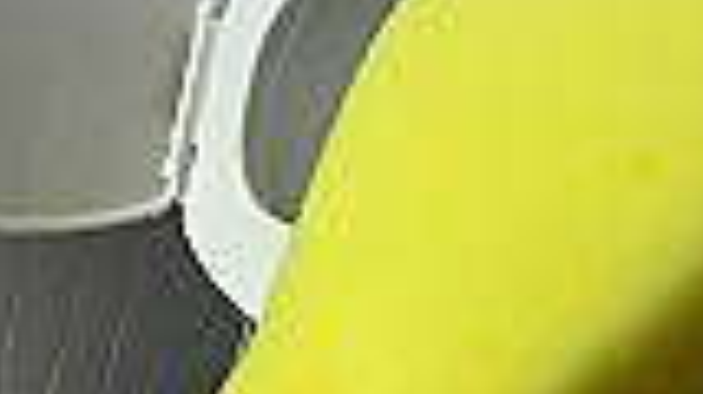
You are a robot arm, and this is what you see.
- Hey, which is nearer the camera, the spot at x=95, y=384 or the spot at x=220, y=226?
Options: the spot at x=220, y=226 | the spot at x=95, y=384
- the spot at x=220, y=226
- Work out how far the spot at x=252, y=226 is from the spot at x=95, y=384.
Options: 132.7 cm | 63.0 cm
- 63.0 cm
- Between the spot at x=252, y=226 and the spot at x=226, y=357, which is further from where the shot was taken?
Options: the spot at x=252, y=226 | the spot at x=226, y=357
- the spot at x=226, y=357
